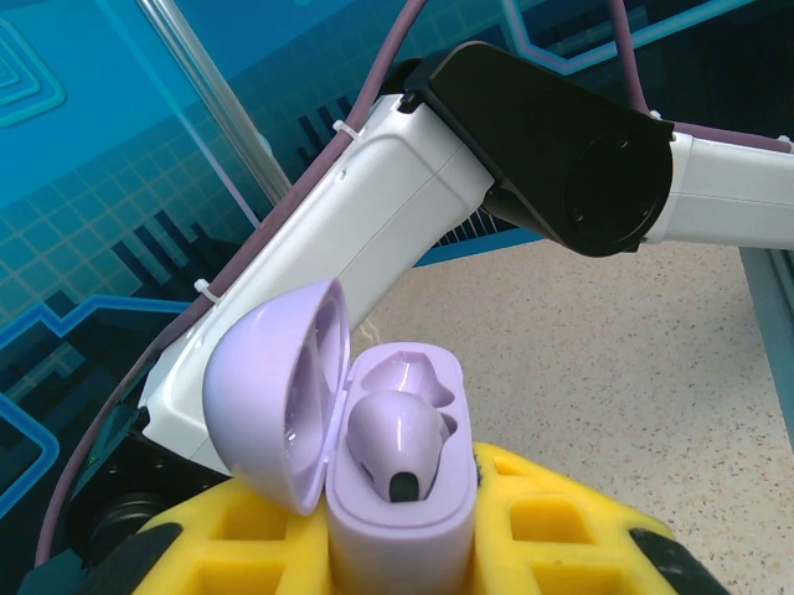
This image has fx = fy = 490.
Prompt: What is the position of the lilac earbud in millimeters, measured from the camera along the axes x right, y down, z forward?
Response: 0, 17, 59

Prompt: Determine the vector, in millimeters, from the camera's origin to the lid, with components along x right, y down, z forward.
Response: -15, 9, 61

